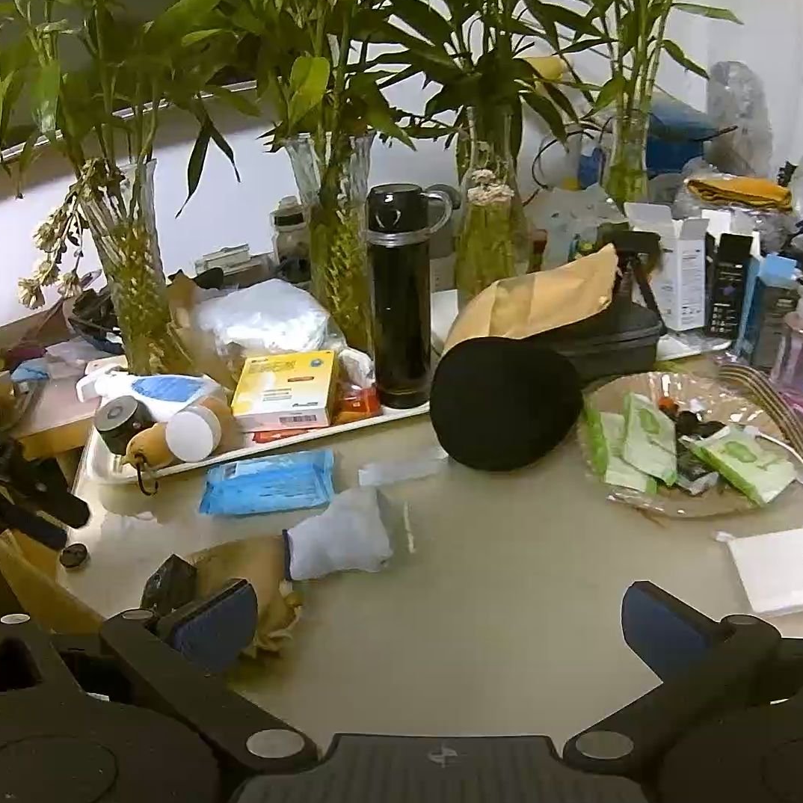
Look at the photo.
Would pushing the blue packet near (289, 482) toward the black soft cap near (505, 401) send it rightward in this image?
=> yes
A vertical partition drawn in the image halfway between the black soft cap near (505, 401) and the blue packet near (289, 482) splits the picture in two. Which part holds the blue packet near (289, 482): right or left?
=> left
